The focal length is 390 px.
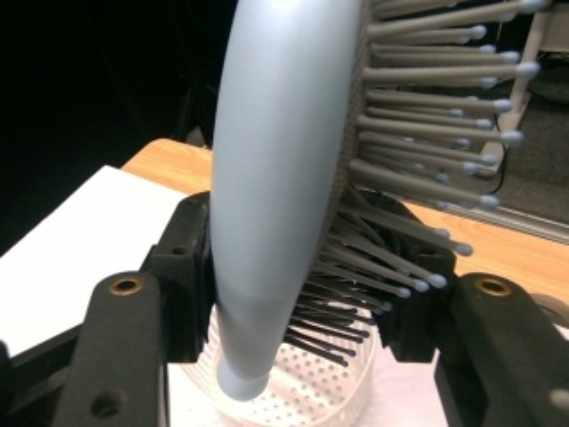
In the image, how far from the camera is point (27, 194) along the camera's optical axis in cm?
106.8

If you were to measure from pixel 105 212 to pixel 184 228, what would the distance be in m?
0.446

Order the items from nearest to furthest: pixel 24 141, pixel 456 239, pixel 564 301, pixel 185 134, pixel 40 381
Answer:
pixel 40 381
pixel 564 301
pixel 456 239
pixel 24 141
pixel 185 134

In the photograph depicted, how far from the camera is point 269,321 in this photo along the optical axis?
0.257ft

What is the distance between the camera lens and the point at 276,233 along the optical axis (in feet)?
0.200

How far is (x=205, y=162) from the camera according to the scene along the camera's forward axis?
1.800 ft

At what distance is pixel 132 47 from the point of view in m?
1.264

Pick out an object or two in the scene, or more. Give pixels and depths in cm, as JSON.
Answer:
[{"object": "perforated basket", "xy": [315, 381], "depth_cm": 29.6}]

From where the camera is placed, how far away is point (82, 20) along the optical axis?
1086mm

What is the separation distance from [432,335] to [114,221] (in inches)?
17.86

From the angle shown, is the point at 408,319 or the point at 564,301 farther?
the point at 564,301

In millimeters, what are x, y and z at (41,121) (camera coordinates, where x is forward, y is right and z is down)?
(1061, -702, -265)

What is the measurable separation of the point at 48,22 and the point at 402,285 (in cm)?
126.4

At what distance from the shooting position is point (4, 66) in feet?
3.085

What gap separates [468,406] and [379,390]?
24.4 cm

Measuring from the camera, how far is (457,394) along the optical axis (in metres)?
0.069

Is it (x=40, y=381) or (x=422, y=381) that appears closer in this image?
(x=40, y=381)

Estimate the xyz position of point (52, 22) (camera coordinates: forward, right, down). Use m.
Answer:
(1.012, -0.640, -0.528)
